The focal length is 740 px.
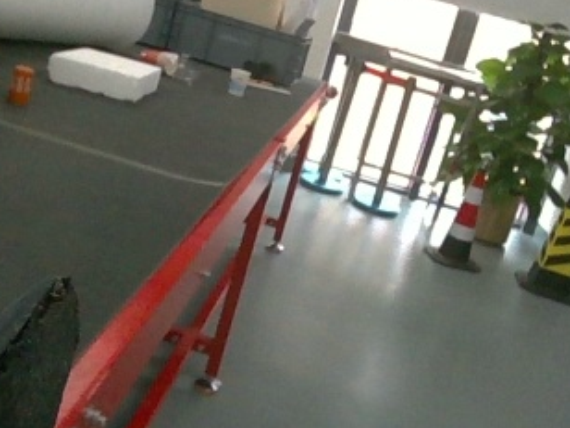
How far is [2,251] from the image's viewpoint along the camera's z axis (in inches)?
37.68

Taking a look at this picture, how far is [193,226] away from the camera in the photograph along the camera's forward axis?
48.74 inches

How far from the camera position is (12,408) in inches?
3.25

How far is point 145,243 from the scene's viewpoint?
1116mm

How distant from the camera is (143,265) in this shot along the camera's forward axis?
104.2 cm

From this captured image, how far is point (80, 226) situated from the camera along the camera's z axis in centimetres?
110.0

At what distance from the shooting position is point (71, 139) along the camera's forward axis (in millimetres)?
1526

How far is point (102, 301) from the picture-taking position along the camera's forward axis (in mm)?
909

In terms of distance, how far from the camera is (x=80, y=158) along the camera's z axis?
4.650 feet
